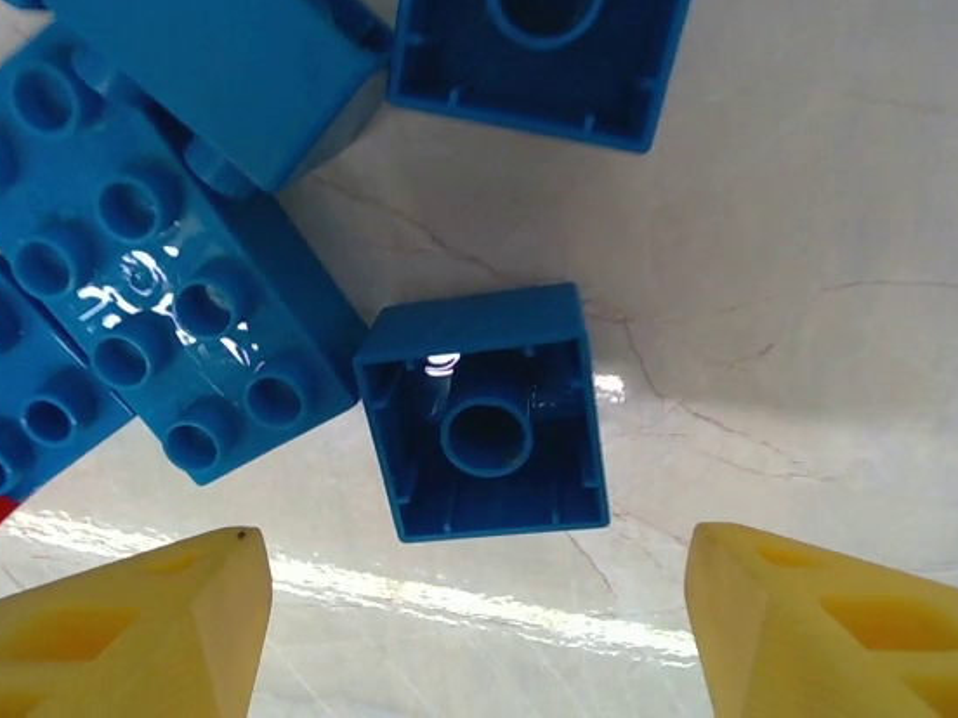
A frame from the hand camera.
Q1. If the gripper were directly over the blue lego near <476, 384> but should be over the studded blue brick near <9, 389>, which way should it shift to correct the error, left or right?
A1. Left

Q2. From the middle of the image, which direction, left or right, should a sideways sweep go so that it reaches the border having never met the studded blue brick near <9, 389>?
A2. Right

